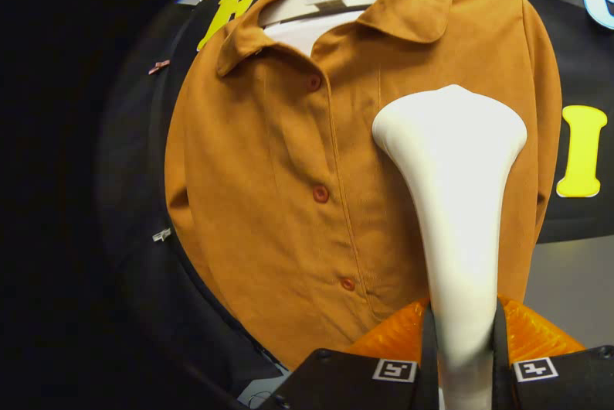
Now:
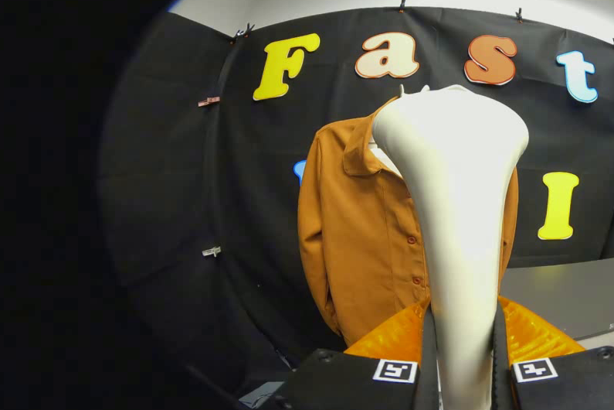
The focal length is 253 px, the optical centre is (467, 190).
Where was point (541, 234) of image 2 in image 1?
[561, 190]
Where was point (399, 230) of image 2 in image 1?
[299, 172]
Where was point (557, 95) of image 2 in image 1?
[574, 16]
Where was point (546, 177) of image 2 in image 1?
[567, 111]
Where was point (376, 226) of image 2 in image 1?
[259, 166]
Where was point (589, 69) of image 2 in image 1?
out of view
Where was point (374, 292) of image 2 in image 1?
[284, 300]
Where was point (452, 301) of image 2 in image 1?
on the gripper
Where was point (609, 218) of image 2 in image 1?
out of view
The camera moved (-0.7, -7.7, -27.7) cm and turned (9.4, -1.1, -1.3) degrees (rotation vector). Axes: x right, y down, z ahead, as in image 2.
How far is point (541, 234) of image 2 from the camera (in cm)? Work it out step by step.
Match in image 1: (561, 190)
Lens distortion: too large to triangulate
Depth by eye ≈ 97.7 cm
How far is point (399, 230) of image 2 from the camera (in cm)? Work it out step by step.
Match in image 1: (299, 172)
Lens distortion: too large to triangulate
Depth by eye ≈ 45.3 cm
